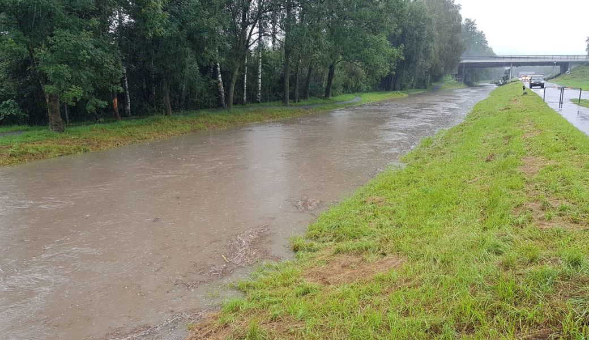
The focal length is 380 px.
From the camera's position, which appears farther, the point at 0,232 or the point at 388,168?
the point at 388,168

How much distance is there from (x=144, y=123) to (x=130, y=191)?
1016cm

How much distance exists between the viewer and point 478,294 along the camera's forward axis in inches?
136

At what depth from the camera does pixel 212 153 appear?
45.7 feet

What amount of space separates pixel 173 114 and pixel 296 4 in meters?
11.4

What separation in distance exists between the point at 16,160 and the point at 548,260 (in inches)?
559

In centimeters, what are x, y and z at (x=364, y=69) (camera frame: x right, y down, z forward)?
(737, -1053, 3978)

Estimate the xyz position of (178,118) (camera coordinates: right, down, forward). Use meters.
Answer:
(-6.25, -2.78, 20.27)

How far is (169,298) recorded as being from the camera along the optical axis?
459 centimetres

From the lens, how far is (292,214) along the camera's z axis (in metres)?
7.47

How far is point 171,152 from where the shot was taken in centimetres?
1430

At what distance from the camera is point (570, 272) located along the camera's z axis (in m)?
3.40

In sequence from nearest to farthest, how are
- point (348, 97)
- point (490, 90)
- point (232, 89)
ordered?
point (232, 89), point (348, 97), point (490, 90)

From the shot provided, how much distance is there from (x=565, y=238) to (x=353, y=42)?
27339mm

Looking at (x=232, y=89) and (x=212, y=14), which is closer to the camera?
(x=212, y=14)

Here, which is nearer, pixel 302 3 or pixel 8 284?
pixel 8 284

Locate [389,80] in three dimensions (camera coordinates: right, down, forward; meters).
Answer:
(14.32, -13.39, 56.69)

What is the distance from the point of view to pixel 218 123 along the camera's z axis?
21344 mm

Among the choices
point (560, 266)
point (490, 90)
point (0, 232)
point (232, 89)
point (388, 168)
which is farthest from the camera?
point (490, 90)

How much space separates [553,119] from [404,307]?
12332 mm

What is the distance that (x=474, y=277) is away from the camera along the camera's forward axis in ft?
12.3

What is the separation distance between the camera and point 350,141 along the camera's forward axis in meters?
16.3

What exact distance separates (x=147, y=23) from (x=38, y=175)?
7.85 m
